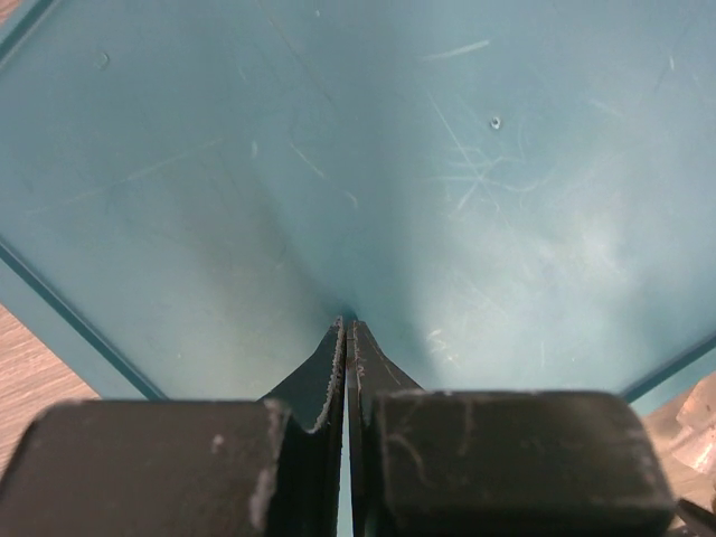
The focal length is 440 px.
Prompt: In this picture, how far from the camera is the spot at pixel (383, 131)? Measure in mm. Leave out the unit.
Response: 133

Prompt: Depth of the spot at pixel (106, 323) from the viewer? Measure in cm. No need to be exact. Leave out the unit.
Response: 15

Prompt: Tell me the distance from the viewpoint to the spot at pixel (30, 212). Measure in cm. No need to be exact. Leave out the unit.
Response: 14

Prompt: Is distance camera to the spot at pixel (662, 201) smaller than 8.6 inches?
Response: Yep

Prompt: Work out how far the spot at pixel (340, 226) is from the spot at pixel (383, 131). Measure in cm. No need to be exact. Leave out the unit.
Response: 3

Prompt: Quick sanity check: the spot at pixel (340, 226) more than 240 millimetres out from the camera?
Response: Nope

